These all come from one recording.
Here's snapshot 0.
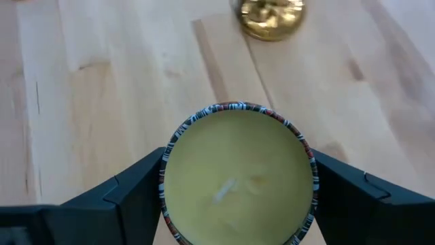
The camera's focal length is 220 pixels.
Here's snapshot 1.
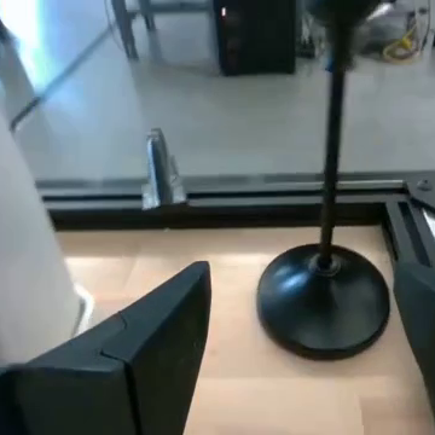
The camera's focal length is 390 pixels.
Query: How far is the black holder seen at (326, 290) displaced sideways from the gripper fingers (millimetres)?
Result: The lateral shift required before the jaws line up with the black holder seen at (326, 290) is 14 millimetres to the right.
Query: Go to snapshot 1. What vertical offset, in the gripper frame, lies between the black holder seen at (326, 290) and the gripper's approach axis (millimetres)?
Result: For the arm to point straight at the black holder seen at (326, 290), its up/down shift in the gripper's own frame is 45 millimetres down.
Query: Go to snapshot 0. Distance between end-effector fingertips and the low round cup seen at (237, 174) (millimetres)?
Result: The Euclidean distance from the gripper fingertips to the low round cup seen at (237, 174) is 21 millimetres.
